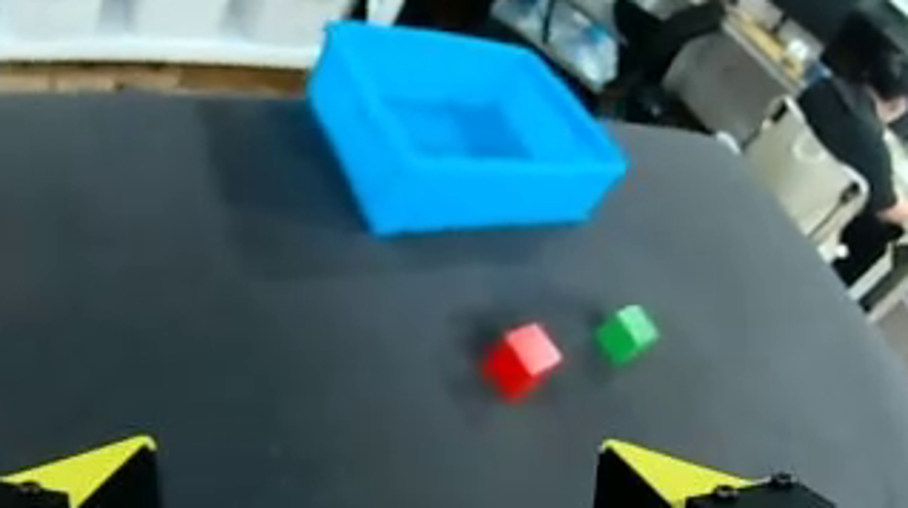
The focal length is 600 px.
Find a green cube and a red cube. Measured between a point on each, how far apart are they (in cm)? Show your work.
Green cube: at (629, 338), depth ≈ 39.9 cm
Red cube: at (521, 358), depth ≈ 34.4 cm
Difference in the image plane ≈ 9.5 cm
Depth difference = 39.9 - 34.4 = 5.5 cm
Distance = sqrt(difference in the image plane^2 + depth difference^2) = sqrt(9.5^2 + 5.5^2) = 11.0 cm
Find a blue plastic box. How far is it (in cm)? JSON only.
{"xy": [495, 195], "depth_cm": 43.2}
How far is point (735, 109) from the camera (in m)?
2.562
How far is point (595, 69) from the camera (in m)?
1.906
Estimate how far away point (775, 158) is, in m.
1.596
